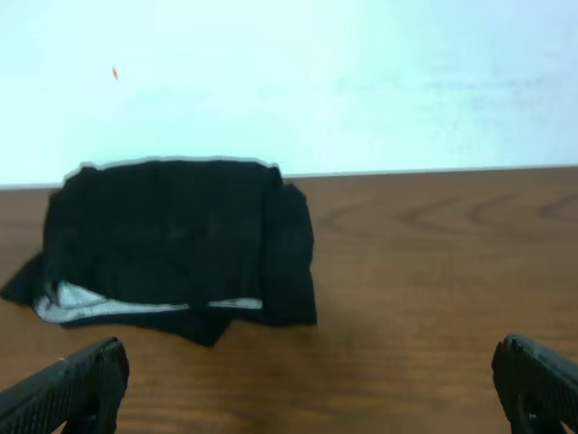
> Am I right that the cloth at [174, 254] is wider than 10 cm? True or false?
True.
